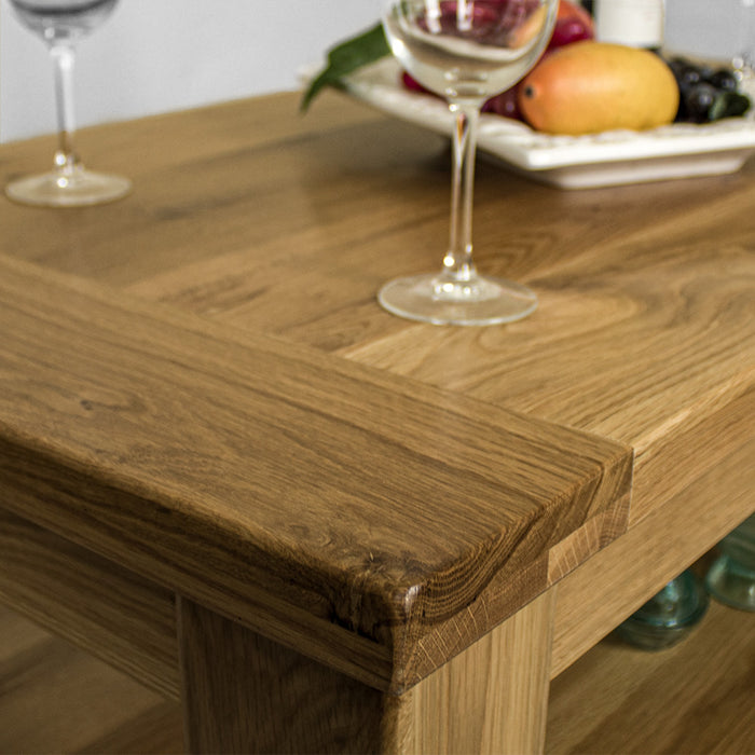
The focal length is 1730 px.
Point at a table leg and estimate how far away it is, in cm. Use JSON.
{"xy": [354, 711], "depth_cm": 60.2}
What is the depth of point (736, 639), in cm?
103.3
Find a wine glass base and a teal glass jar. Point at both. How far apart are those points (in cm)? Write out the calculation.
Wine glass base: pixel (457, 300), depth ≈ 76.7 cm
Teal glass jar: pixel (667, 615), depth ≈ 102.4 cm
Difference in the image plane ≈ 22.2 cm
Depth difference = 102.4 - 76.7 = 25.7 cm
Distance = √(difference in the image plane² + depth difference²) = √(22.2² + 25.7²) = 34.0 cm
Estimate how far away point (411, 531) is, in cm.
58.9
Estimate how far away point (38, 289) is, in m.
0.767
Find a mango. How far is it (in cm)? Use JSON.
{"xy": [598, 90], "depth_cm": 95.9}
